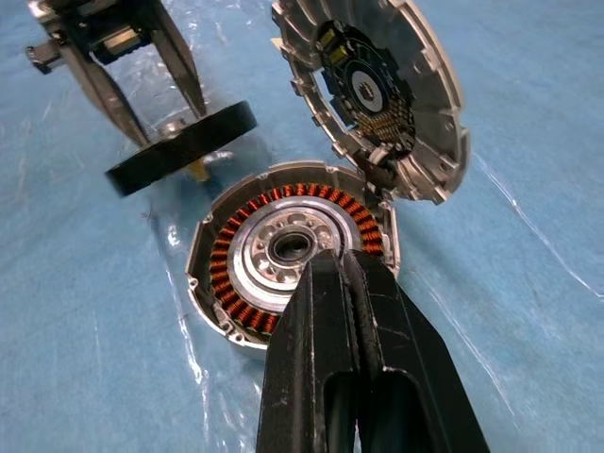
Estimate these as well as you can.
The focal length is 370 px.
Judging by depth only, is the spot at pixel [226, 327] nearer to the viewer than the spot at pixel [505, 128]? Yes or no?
yes
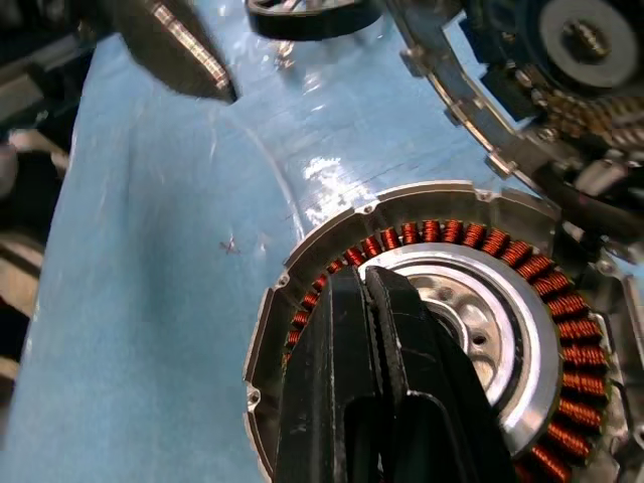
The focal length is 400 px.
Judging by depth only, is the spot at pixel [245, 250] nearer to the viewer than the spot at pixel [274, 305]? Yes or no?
no
